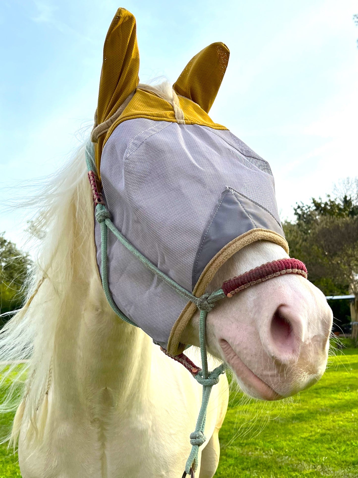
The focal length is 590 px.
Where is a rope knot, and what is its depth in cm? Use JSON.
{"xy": [211, 376], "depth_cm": 87.7}
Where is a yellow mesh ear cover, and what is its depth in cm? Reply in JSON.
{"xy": [117, 70], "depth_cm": 94.0}
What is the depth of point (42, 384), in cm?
112.8
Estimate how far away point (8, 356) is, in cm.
122.8
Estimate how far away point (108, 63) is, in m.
0.929
